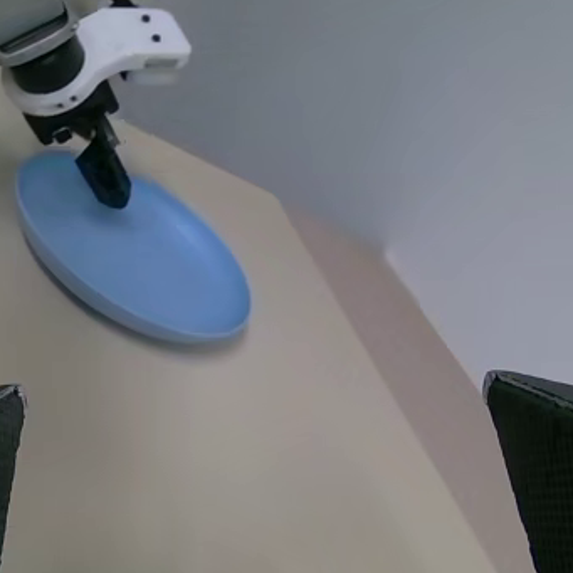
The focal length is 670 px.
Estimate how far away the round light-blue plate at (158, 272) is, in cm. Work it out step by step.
Real span: about 18.8 cm
Opposite edges: (22, 164), (234, 333)
Apparent span = sqrt((234 - 22)^2 + (333 - 164)^2) = 271 px
Depth = focal length * real span / apparent span = 670 * 18.8 / 271 = 46.5 cm
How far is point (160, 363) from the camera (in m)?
0.42
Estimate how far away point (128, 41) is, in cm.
42.2
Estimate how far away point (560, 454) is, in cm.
8.1
